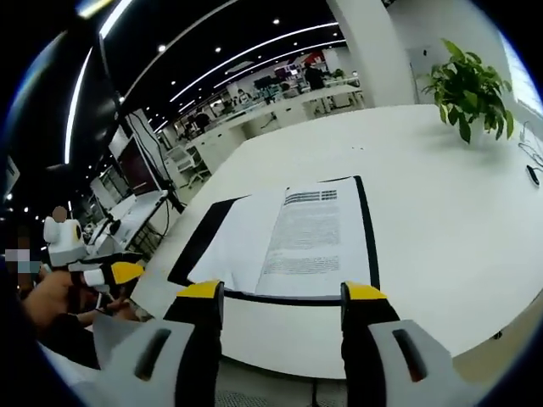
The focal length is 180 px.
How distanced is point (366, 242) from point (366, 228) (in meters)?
0.031

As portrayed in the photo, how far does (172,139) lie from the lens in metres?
4.761

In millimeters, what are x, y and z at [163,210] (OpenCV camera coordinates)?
(-1382, 36, 1837)

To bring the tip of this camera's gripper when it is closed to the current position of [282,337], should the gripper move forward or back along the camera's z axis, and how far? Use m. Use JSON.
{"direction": "forward", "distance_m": 0.083}

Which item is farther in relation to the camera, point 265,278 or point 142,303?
point 142,303

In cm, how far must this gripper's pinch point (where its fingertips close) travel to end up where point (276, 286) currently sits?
16.1

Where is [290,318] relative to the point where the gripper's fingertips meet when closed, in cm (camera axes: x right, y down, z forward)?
(1.4, 10.3, 10.5)

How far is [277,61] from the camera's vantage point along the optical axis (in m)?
4.873

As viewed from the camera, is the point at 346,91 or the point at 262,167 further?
the point at 346,91

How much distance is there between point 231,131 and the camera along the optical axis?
253.1 cm

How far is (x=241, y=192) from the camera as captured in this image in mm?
599

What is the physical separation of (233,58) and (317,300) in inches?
225.01

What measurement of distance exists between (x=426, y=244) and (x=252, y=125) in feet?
11.581

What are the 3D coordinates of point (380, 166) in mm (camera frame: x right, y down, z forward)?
(277, -112, 422)

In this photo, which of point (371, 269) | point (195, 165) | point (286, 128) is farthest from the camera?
point (195, 165)

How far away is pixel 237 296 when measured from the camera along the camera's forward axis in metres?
0.293

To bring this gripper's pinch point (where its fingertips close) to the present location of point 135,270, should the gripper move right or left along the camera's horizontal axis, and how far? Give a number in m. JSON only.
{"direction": "left", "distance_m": 0.205}

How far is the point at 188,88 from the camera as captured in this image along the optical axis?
4.255 meters

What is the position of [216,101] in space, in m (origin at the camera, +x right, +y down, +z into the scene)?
(-2.063, -3.563, 4.986)

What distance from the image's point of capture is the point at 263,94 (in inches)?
187.92

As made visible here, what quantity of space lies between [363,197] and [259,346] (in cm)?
35.0

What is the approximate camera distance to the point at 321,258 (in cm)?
28.2

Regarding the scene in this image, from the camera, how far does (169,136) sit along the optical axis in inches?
183.90

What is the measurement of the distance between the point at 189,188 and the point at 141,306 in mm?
3124

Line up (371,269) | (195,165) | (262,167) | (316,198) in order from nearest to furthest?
(371,269) < (316,198) < (262,167) < (195,165)

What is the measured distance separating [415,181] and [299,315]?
38.1cm

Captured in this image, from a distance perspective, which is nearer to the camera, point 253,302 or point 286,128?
point 253,302
